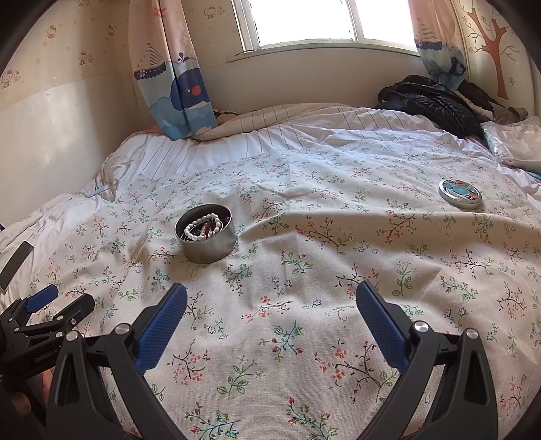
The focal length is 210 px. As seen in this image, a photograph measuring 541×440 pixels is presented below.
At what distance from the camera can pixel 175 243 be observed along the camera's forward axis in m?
0.350

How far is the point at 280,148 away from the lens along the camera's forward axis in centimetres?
67.0

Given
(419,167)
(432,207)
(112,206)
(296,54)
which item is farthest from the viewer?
(296,54)

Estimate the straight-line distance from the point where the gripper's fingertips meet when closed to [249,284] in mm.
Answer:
137

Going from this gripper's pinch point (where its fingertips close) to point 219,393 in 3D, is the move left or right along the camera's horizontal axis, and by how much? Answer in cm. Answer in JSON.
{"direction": "left", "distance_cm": 4.6}

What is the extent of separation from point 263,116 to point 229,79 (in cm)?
36.4

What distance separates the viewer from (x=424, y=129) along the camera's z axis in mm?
569

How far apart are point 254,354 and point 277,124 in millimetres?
908

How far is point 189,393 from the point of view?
132mm

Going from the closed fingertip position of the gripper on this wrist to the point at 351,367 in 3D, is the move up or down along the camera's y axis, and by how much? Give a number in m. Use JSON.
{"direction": "down", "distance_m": 0.083}

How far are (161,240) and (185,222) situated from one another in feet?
0.204

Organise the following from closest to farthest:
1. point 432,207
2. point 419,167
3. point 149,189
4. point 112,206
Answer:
1. point 432,207
2. point 419,167
3. point 112,206
4. point 149,189

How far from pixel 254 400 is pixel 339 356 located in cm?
8.3

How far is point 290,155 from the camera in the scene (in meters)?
0.553

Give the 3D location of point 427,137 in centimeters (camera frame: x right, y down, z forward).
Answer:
(54.1, -31.0, 52.0)

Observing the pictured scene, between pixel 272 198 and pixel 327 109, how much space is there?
679 millimetres

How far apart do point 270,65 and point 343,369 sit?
1.235 metres

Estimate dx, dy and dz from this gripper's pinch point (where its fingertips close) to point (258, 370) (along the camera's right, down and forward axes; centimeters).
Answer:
(-1.3, 9.0, 2.2)

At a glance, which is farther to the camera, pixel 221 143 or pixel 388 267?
pixel 221 143

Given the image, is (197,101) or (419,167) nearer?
(419,167)

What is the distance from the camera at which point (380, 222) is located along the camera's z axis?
25.6 cm

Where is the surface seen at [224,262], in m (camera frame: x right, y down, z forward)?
(-0.071, 0.052, 0.303)

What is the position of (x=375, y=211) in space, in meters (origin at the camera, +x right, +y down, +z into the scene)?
(0.143, -0.022, 0.263)

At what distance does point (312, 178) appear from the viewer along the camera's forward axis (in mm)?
420

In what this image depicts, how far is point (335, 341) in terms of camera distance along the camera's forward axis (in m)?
0.160

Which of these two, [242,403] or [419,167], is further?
[419,167]

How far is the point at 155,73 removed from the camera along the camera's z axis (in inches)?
28.40
